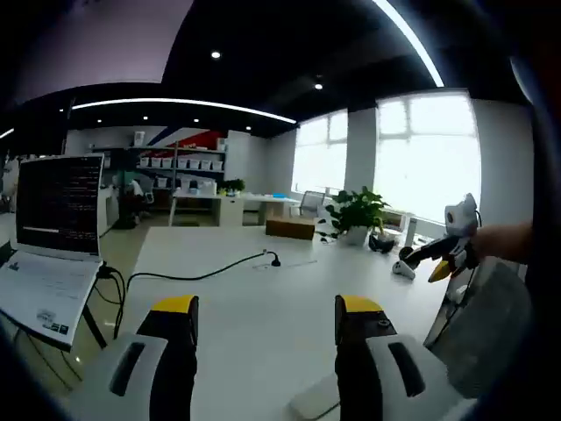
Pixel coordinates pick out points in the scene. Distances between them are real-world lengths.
A straight line from point column 335, row 133 to point column 341, row 113 would be 0.51 m long.
A straight line from point column 423, row 127 to point column 197, row 202 would be 5.67 m long.
A straight line from point column 356, row 324 to point column 345, row 107 would be 4.32 m long.
The depth of point column 423, row 127 is 1.87 m.
Comparing how far point column 403, row 98 and point column 356, row 324 are from the camera, the nearer is point column 356, row 324.
Comparing point column 335, row 133 with point column 197, row 202, the nearer to the camera is point column 335, row 133.
